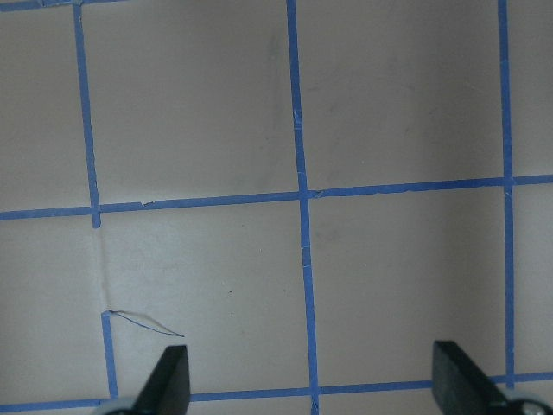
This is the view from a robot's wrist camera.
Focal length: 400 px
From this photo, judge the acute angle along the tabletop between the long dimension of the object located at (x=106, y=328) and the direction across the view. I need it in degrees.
86
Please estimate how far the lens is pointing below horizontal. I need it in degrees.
85
